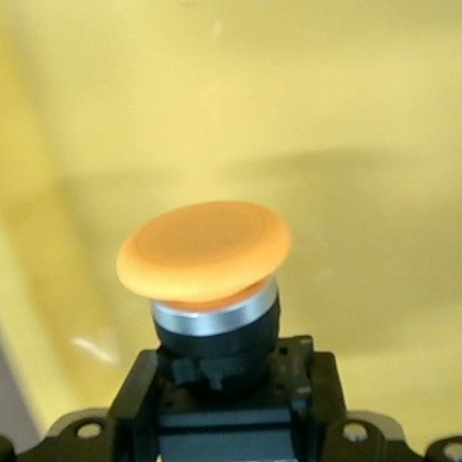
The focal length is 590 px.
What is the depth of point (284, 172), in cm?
20.2
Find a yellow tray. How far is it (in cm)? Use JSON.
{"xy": [429, 31], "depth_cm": 18.4}
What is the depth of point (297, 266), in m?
0.216
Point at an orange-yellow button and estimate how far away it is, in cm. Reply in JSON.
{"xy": [208, 251], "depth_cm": 13.7}
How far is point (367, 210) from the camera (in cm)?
20.7
